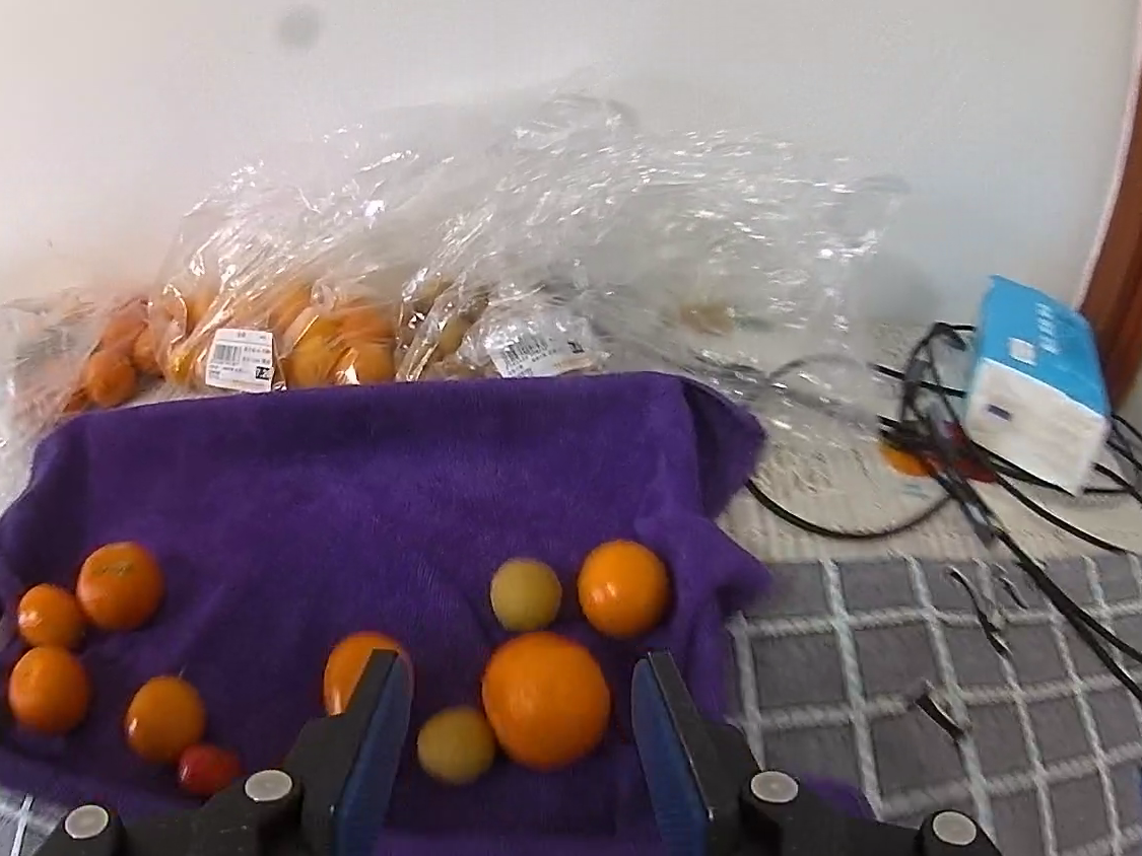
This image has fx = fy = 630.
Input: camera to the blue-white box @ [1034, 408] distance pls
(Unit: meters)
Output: 0.25 meters.
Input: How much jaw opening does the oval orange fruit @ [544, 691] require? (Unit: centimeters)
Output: 4 centimeters.
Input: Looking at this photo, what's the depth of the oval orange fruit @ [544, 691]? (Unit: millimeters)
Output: 185 millimeters.
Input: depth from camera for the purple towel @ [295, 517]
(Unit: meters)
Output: 0.28 meters.
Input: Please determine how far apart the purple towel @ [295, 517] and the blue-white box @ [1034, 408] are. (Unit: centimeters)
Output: 39 centimeters.
